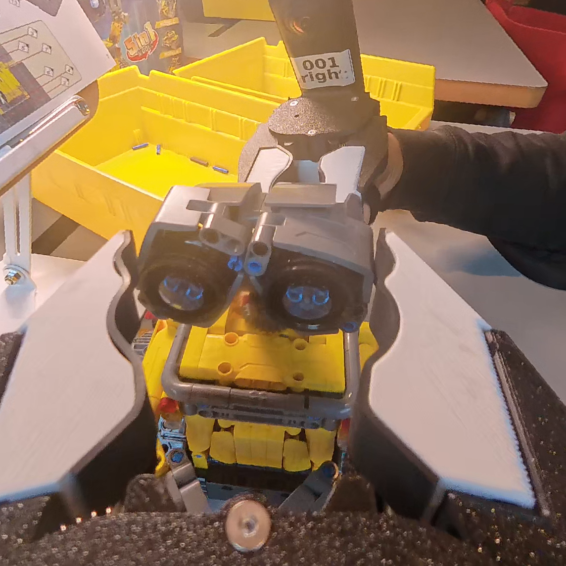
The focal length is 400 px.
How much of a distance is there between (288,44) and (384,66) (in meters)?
0.378

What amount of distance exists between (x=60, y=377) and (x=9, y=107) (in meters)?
0.208

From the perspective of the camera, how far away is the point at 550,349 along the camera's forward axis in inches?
13.28

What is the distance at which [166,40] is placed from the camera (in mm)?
603

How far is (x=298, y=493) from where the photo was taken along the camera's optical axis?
0.169 metres

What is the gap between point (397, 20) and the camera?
3.097ft

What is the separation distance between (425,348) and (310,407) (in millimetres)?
89

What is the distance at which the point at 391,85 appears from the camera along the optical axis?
575 mm

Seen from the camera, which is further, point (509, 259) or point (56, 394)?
point (509, 259)

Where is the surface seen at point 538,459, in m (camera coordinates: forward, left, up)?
(0.068, -0.041, -0.028)

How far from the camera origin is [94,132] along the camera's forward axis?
1.640 ft

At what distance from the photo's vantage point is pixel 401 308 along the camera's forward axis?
0.099 metres

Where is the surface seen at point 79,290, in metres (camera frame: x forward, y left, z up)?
(0.099, 0.052, -0.002)

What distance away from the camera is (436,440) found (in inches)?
2.73

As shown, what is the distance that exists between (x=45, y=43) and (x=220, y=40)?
61.4 centimetres

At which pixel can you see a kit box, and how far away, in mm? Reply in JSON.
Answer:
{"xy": [124, 3], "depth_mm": 524}
